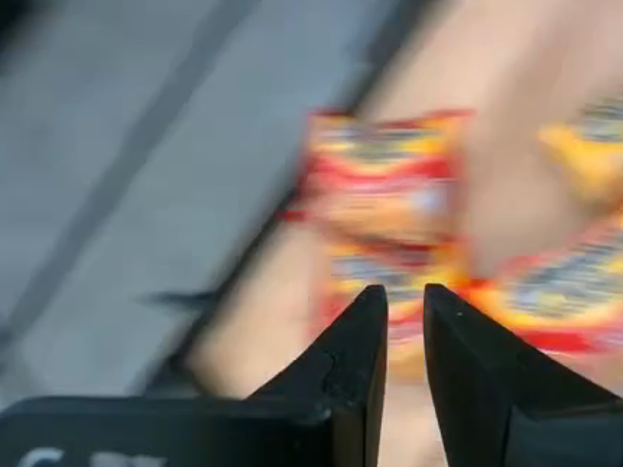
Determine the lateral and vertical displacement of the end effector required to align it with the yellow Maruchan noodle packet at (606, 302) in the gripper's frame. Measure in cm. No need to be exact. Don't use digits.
right: fifteen centimetres / down: nine centimetres
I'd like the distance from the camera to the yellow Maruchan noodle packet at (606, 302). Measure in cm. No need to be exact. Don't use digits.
twenty-nine centimetres
